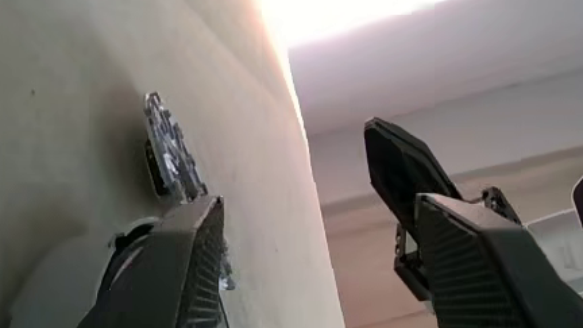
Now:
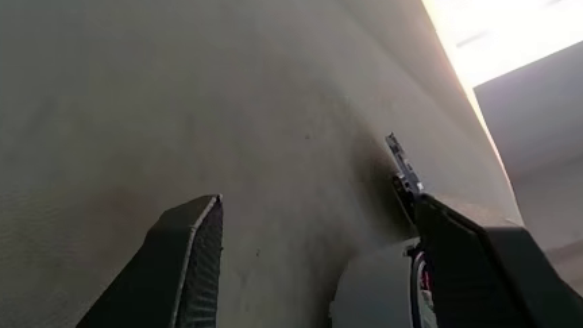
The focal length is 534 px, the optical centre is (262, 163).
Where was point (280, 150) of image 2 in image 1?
out of view
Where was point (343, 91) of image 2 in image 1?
[108, 40]
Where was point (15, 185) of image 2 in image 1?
out of view
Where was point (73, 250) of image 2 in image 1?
out of view
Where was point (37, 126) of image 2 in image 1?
out of view
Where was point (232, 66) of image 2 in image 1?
out of view
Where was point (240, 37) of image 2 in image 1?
out of view
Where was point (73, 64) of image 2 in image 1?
out of view
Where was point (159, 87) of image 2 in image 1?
out of view
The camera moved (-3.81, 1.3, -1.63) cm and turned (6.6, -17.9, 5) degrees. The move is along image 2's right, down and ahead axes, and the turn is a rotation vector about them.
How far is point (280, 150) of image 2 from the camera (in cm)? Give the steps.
In image 1: out of view, so can't triangulate
Depth ~ 19.1 cm
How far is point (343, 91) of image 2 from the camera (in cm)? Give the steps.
In image 1: (108, 40)
Lens distortion: small
Corrected for the turn = (108, 40) rotated by (-6.6, 17.9, -5) degrees = (273, 113)
Disparity in x = 273 - 343 = -70 px
Pixels from centre = 273 - 262 = 11 px
Depth = (focal length * move right - pixels from centre * move ahead) / disparity = (534 * (-3.81) - 11 * (-1.63)) / (-70) = (-2034.54 - (-17.93)) / (-70) = -2016.61 / (-70) = 28.8 cm
